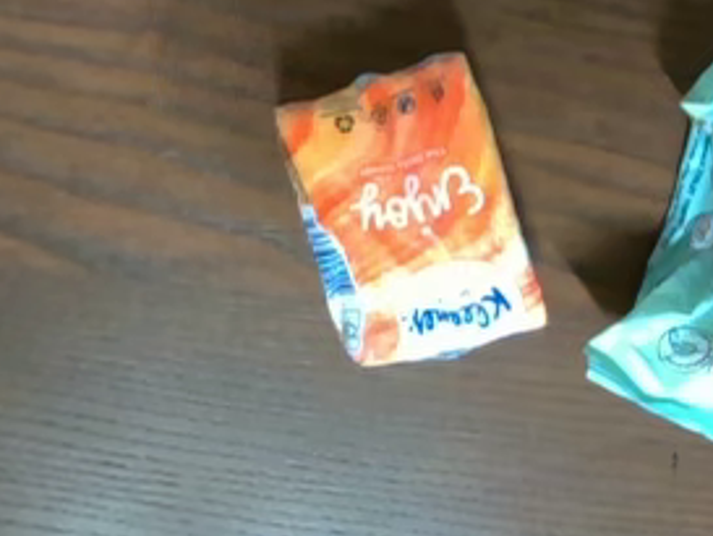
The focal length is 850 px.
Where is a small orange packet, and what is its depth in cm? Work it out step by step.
Position in the image: (408, 213)
Opposite edges: (368, 77), (450, 353)
Size in the image = √((450 - 368)² + (353 - 77)²) = 288 px
True size ≈ 7.2 cm
Depth = focal length · true size / size in the image = 850 · 7.2 / 288 = 21.2 cm
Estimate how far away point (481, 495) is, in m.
0.249
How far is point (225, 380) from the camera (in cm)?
24.6
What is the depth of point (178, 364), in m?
0.246
